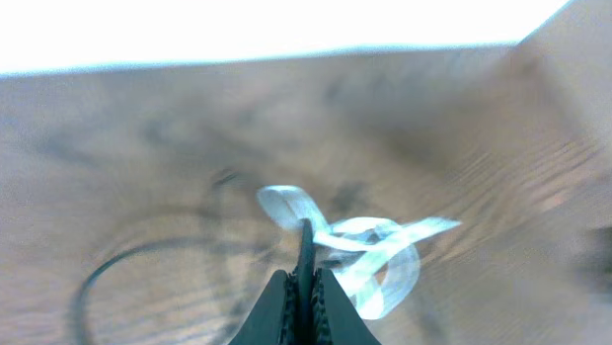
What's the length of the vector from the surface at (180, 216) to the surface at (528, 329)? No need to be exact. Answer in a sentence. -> They're about 46 cm apart.
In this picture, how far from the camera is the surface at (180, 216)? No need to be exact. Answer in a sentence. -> Its depth is about 33 cm.
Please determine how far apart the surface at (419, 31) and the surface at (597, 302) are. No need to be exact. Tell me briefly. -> ~51 cm
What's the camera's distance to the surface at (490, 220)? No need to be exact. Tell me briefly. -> About 47 cm.
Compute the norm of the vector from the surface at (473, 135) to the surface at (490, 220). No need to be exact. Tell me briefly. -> 15 cm
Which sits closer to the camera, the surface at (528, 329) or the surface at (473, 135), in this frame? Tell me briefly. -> The surface at (528, 329), by the look of it.
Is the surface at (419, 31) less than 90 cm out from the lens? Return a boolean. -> True
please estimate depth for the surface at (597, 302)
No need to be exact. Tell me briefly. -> 47 cm, roughly.
